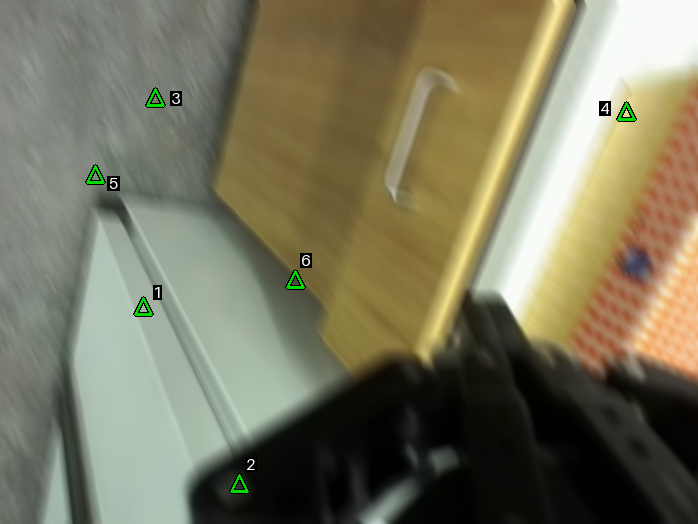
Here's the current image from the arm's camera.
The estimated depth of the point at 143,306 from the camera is 71.2 cm.
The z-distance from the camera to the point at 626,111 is 37.1 cm.
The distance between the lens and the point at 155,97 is 108.3 cm.
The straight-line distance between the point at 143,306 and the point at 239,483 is 67.1 cm.
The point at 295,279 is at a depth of 94.5 cm.
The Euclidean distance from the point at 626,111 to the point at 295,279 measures 65.8 cm.
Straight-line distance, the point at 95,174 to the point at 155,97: 19.4 cm.
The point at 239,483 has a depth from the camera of 8.8 cm.
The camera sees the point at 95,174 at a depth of 108.5 cm.
